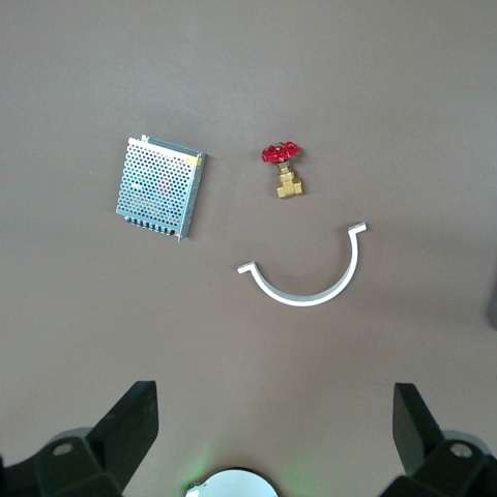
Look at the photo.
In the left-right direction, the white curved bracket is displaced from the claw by 1.0 cm to the right.
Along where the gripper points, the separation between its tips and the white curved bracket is 44.0 cm.
